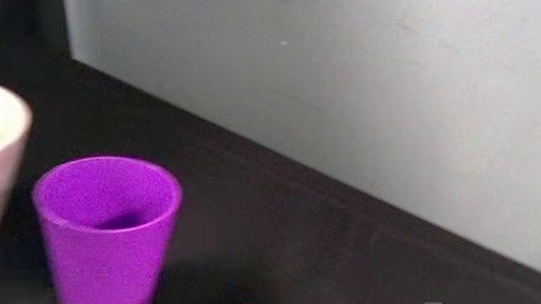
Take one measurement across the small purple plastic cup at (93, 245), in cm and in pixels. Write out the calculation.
Actual size: about 6.1 cm
Edge pixels: (48, 257), (173, 226)
Size in pixels = sqrt((173 - 48)^2 + (257 - 226)^2) = 129 px
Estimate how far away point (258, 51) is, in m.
0.75
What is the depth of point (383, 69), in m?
0.69
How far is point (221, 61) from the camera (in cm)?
79.0
